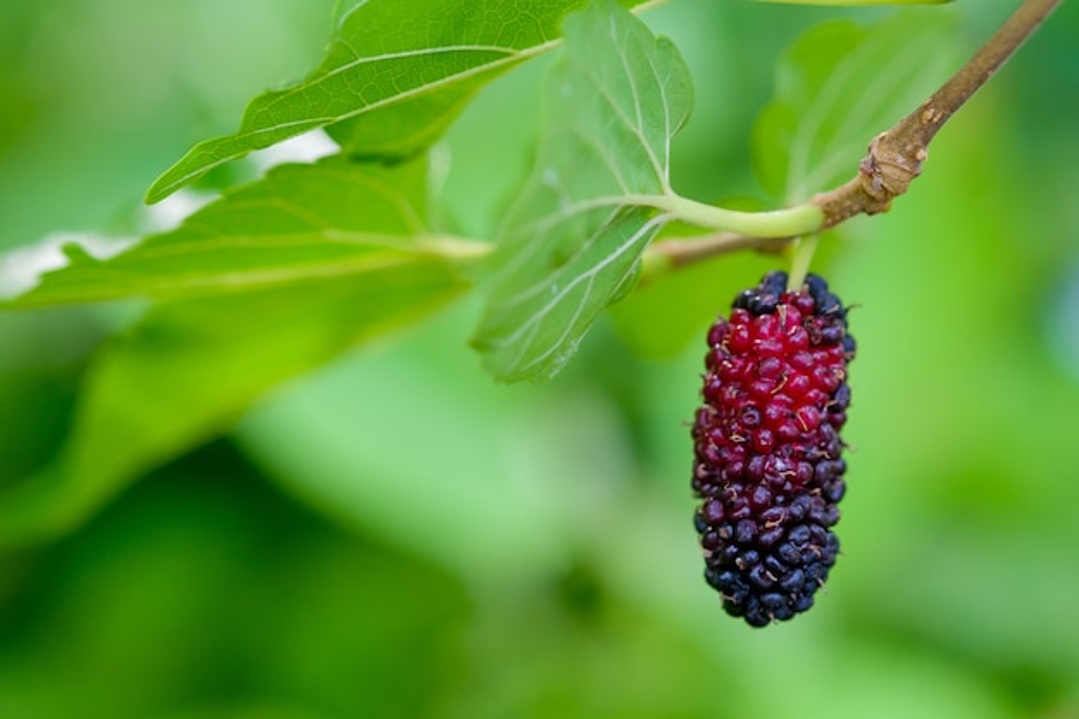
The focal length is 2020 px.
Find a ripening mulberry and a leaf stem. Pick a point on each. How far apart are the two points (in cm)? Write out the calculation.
Ripening mulberry: pixel (773, 449), depth ~ 15.5 cm
Leaf stem: pixel (738, 218), depth ~ 15.2 cm
Gap across the image ~ 1.8 cm
Depth gap = 15.5 - 15.2 = 0.3 cm
Total distance = sqrt(gap across the image**2 + depth gap**2) = sqrt(1.8**2 + 0.3**2) = 1.8 cm
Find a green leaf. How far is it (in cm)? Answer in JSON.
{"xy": [847, 97], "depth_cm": 20.3}
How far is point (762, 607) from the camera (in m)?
0.155
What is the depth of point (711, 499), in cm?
15.7
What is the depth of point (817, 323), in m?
0.158
